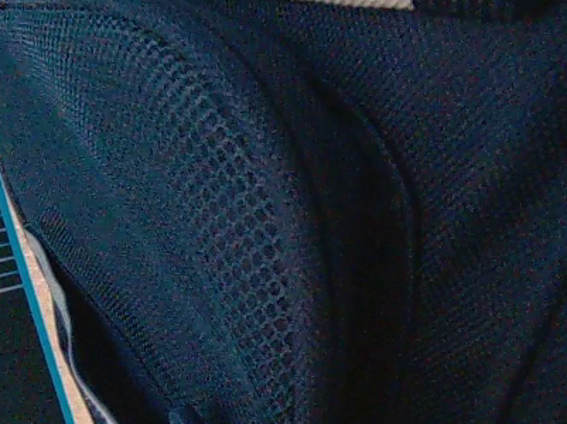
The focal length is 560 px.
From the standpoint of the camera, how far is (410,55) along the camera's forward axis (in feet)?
0.23

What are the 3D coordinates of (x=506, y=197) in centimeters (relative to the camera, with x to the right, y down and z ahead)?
(2.7, -0.2, 6.7)

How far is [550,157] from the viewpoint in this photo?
0.06 meters

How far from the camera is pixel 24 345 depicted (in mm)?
674

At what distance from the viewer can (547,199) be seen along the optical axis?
0.213 feet

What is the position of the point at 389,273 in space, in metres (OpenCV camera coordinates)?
(0.015, 0.009, 0.078)

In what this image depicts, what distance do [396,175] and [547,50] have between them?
24 mm

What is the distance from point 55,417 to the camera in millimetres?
670

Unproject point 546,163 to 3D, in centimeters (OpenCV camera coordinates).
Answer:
(3.0, -0.6, 6.4)

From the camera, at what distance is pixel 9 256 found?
694 mm

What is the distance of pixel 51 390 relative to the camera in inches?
26.59

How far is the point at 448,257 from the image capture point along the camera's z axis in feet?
0.24

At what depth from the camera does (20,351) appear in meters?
0.67
